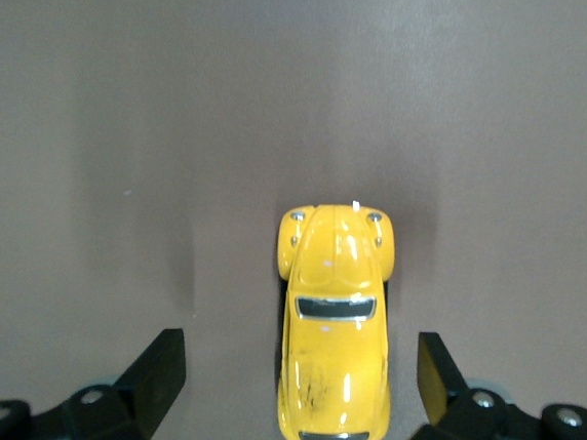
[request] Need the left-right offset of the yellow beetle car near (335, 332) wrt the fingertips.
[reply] right 1.2 cm
